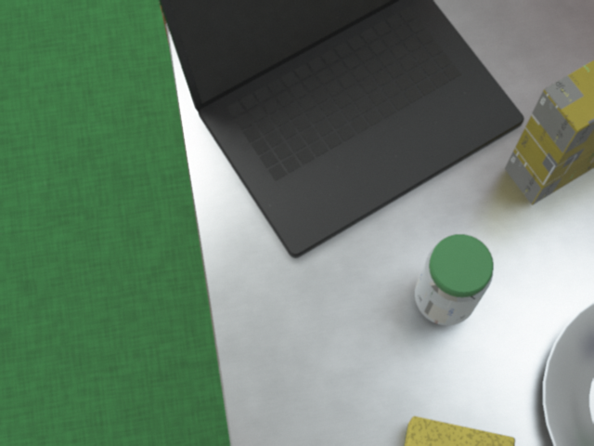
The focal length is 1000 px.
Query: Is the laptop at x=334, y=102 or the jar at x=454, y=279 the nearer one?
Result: The jar.
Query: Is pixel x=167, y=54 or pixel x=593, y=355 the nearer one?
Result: Pixel x=593, y=355.
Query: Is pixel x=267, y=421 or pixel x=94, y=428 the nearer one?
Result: Pixel x=267, y=421.
